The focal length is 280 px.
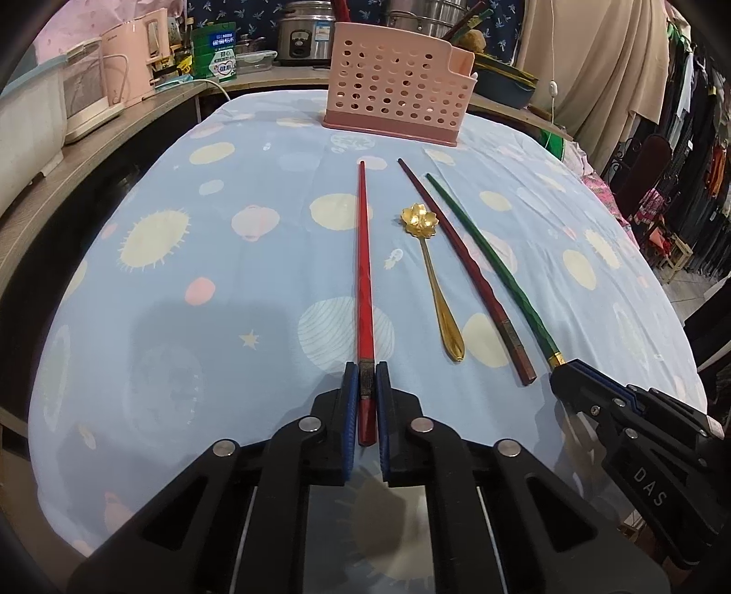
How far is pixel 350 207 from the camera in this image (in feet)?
0.669

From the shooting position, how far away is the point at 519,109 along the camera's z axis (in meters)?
0.678

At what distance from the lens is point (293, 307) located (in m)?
0.144

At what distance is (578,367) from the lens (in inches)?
4.61

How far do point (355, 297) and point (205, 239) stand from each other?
111 millimetres

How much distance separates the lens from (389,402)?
0.093 m

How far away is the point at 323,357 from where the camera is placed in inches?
5.10

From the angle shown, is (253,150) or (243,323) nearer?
(243,323)

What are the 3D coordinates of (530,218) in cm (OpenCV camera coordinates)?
(16.4, -7.8, 23.9)

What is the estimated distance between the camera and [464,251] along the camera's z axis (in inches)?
7.28

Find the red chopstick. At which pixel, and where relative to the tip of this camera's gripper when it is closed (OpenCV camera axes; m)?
(363, 256), offset (-0.001, -0.059, 0.041)

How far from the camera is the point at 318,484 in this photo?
0.067 meters

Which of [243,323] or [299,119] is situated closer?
[243,323]

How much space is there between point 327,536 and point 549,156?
0.663 m

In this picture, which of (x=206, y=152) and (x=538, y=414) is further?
(x=206, y=152)

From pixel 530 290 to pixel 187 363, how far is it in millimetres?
218

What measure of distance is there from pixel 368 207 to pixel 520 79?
0.821 meters

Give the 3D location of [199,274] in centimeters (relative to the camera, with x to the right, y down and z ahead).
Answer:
(-10.0, -1.3, 14.7)
